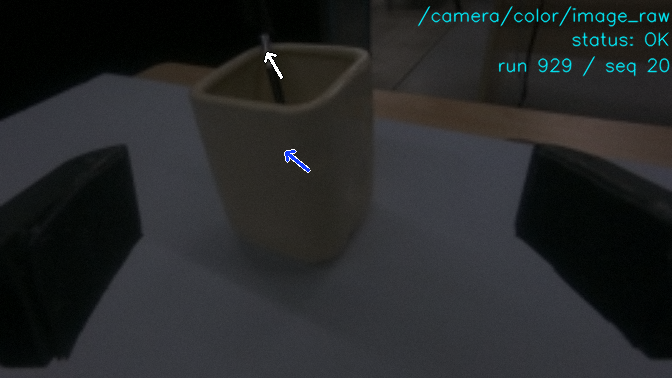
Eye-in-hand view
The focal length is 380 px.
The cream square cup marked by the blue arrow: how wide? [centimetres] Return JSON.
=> {"estimate_cm": 9.7}
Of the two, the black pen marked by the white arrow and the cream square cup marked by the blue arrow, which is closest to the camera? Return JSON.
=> {"estimate": "cream square cup"}
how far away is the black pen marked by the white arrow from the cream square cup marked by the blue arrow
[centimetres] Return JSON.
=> {"estimate_cm": 8.5}
